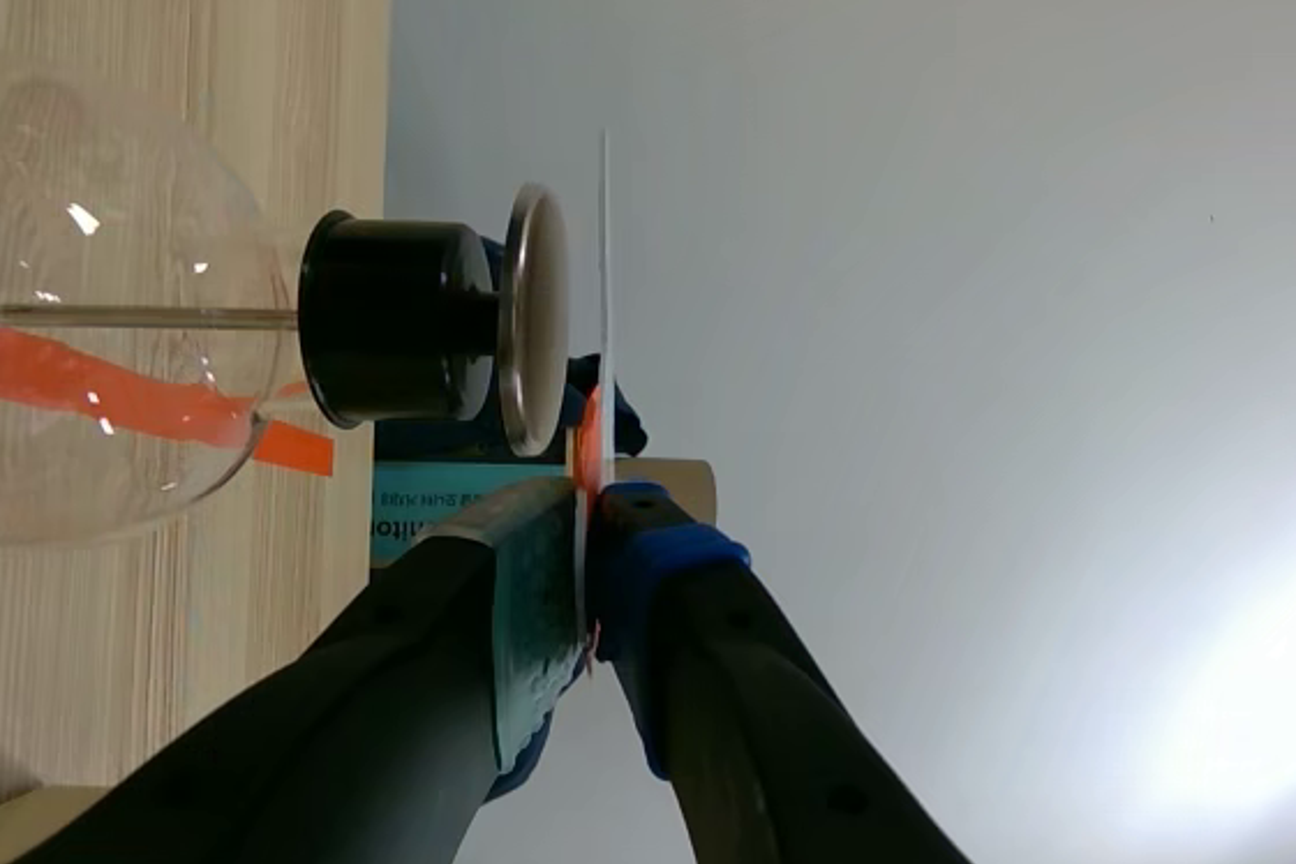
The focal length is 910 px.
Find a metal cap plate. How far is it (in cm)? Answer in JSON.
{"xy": [534, 317], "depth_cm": 15.5}
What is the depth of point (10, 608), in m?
0.240
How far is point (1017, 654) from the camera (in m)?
1.416
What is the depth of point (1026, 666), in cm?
143.2
